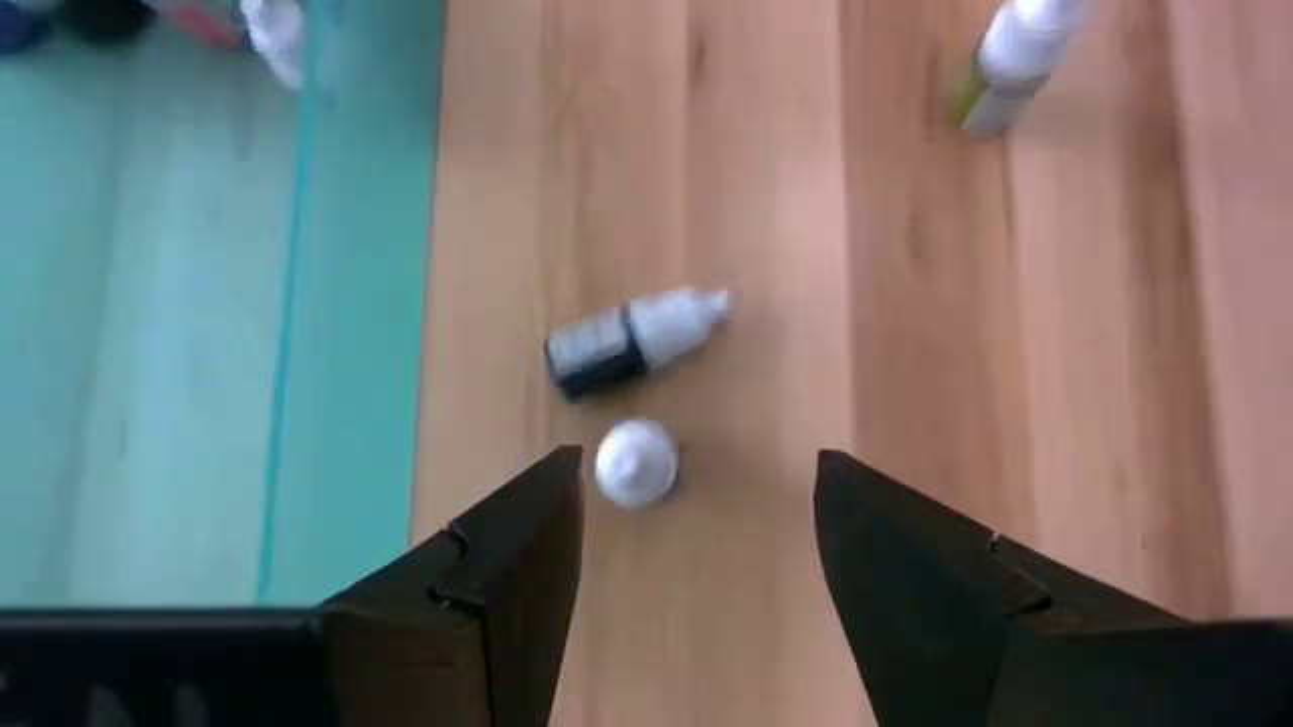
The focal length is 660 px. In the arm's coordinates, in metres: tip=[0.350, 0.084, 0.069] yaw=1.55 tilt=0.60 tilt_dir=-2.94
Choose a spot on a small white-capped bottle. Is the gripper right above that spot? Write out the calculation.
Small white-capped bottle: pixel (635, 467)
Where the gripper would land: (727, 498)
Error right in the picture ≈ -0.018 m
Error up in the picture ≈ 0.006 m
Picture right, in the arm's axes = (cos(yaw), sin(yaw)) = (cos(1.55), sin(1.55)) = (0.021, 1.000)
Picture up, in the arm's axes = (-sin(yaw), cos(yaw)) = (-1.000, 0.021)
Move = error right * picture right + error up * picture up = -0.018 * (0.021, 1.000) + 0.006 * (-1.000, 0.021) = (-0.006, -0.018) m
Target = tip + move = (0.350, 0.084) + (-0.006, -0.018) = (0.344, 0.066) m
Length of the move = sqrt((-0.006)^2 + (-0.018)^2) = 0.019 m
Lined up (within 0.02 m)? 0.019 < 0.02, so yes
